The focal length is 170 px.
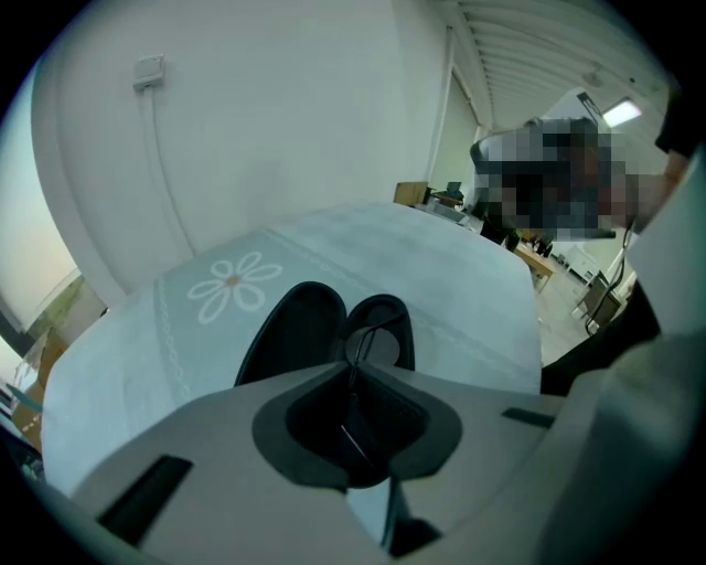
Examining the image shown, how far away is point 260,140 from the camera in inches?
16.53

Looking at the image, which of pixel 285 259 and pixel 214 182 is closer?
pixel 285 259

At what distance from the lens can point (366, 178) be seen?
90.6 cm

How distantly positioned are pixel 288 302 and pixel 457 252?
1.209 ft

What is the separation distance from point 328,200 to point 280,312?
785 millimetres

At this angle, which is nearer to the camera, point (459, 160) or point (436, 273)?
point (436, 273)

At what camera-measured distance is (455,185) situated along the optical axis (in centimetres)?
315.4

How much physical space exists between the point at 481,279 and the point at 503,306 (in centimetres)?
6.8

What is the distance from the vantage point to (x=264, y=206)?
1.863ft

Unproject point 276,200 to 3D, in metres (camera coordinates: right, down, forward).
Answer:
(-0.308, -0.325, 0.591)

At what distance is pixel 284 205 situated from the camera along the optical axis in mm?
629

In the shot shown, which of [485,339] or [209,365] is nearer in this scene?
[209,365]

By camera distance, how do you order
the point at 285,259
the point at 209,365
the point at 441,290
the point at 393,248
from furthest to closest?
the point at 393,248 > the point at 285,259 > the point at 441,290 > the point at 209,365

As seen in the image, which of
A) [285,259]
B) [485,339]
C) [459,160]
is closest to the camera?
[485,339]

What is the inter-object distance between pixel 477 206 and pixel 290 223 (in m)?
5.231

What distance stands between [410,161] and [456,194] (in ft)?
9.451

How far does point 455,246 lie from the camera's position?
1.198ft

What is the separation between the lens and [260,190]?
20.62 inches

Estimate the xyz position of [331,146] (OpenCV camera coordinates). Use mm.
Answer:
(-100, -613, 626)

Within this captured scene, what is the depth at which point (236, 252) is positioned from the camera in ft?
0.946

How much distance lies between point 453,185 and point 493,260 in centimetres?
402.7

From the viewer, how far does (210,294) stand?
20.7cm

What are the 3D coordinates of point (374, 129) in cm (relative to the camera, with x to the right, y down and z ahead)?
(11.7, -84.8, 73.2)
